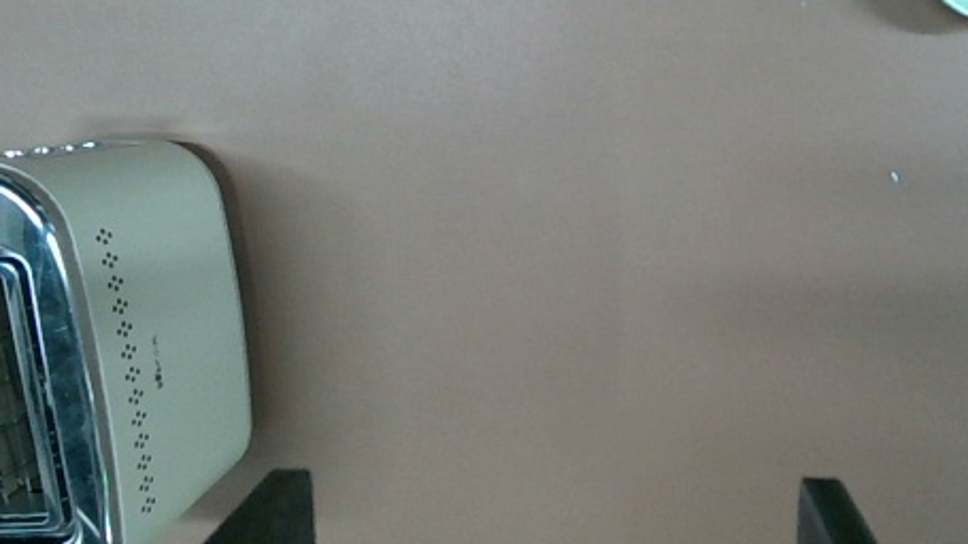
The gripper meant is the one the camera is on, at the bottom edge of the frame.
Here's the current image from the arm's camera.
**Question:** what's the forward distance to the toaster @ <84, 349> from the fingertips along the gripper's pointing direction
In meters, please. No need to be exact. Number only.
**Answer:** 0.26

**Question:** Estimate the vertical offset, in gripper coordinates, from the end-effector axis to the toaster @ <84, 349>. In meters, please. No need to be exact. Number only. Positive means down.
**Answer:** 0.03

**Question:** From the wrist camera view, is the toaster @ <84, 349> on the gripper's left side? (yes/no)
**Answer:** Yes

